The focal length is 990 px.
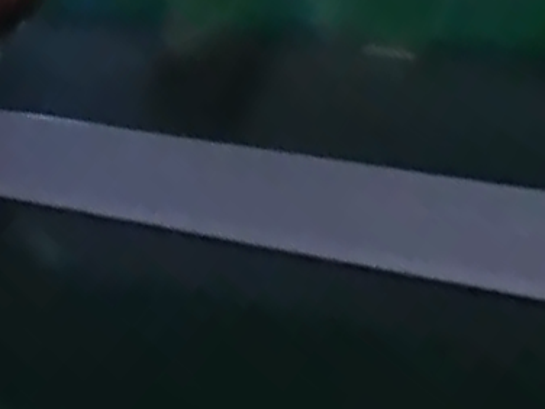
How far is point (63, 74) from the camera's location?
4.683ft

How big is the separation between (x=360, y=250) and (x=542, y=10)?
20.71 inches

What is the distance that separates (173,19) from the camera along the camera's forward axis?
1.45 meters

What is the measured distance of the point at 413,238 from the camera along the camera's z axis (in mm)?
625

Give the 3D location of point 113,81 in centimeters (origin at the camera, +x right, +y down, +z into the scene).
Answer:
(-24.4, -18.9, 150.7)

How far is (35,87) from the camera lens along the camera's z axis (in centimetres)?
141.2

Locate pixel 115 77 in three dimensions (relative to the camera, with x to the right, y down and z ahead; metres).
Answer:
(-0.241, -0.195, 1.502)

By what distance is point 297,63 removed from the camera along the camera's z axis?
1.52 m

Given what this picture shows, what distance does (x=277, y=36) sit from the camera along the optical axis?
1496mm

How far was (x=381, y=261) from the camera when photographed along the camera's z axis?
2.062ft

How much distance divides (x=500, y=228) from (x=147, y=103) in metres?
1.04

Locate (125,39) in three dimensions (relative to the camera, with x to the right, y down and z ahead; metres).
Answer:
(-0.217, -0.243, 1.444)

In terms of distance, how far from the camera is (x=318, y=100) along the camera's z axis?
155.9 centimetres

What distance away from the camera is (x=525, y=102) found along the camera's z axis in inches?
44.38

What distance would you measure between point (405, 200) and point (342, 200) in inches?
1.48
